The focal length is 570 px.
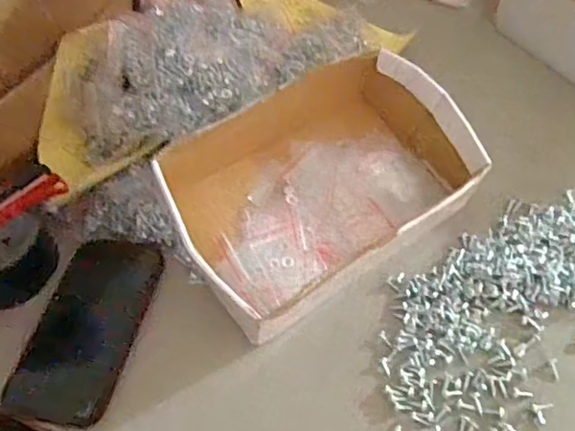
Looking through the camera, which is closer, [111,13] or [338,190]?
[338,190]

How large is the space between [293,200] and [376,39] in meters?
0.29

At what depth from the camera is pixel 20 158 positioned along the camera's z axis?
1.812 ft

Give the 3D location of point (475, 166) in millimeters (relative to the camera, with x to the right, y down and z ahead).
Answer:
(156, -41, 473)

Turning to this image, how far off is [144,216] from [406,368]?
10.68 inches

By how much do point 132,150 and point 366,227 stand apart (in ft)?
0.78

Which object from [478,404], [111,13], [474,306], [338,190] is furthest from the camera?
[111,13]

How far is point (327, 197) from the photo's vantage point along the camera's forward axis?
51.0 cm

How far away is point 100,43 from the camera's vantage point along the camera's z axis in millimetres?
575

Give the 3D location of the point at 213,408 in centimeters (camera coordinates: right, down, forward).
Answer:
(-5.4, 14.2, 41.8)

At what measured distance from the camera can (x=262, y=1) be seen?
745mm

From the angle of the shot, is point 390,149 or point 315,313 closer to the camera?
point 315,313

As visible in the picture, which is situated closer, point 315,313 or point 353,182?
point 315,313

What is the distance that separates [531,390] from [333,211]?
0.21 m

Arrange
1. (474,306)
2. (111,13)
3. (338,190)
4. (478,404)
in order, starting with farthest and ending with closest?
(111,13), (338,190), (474,306), (478,404)

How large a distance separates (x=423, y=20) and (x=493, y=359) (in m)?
0.63

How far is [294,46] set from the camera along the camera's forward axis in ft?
2.06

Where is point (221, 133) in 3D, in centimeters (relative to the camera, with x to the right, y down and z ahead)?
(-5.6, -6.9, 48.2)

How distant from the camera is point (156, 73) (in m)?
0.55

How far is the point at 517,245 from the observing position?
1.569 feet

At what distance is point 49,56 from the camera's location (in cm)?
53.2

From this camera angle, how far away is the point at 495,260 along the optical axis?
18.22 inches

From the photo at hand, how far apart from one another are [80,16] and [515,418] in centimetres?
50.6
